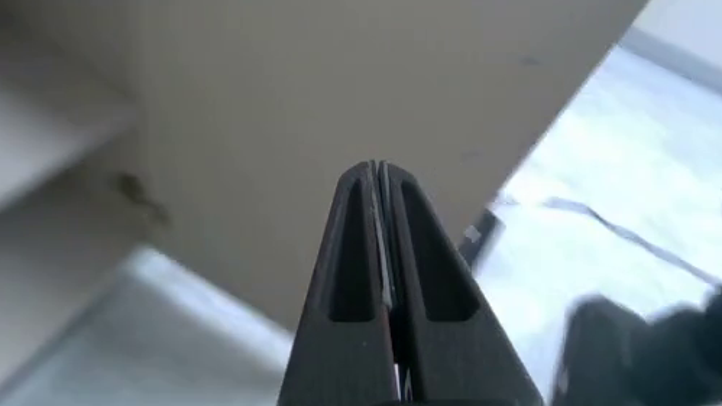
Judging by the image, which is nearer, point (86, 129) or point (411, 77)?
point (411, 77)

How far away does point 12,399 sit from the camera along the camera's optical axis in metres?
0.66

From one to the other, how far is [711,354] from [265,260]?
0.51m

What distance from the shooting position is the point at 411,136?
43.6cm

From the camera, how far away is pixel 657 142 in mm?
1782

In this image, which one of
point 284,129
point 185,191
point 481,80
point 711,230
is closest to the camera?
point 481,80

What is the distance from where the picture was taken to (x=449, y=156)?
42.9 cm

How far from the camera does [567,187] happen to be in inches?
56.05

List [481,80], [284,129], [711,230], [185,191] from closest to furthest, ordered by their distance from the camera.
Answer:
[481,80] < [284,129] < [185,191] < [711,230]

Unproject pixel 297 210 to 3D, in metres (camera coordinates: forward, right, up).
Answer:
(0.574, -0.078, -0.009)

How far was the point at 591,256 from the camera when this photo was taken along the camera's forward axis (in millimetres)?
1276

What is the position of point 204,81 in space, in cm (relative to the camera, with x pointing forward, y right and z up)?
(47.2, -15.9, 12.4)

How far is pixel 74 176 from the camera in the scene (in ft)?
2.28

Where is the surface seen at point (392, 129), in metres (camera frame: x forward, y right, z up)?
(0.441, 0.029, 0.069)

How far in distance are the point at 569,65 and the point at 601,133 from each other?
151.4 centimetres

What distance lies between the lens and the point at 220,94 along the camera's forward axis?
0.48 metres

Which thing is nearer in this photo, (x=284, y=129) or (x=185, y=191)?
(x=284, y=129)

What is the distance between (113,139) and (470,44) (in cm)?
47.0

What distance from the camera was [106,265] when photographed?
0.68 metres

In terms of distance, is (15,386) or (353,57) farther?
(15,386)

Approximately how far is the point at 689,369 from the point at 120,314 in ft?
2.60

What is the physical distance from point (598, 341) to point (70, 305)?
0.66 meters

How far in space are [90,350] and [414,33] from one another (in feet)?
2.32
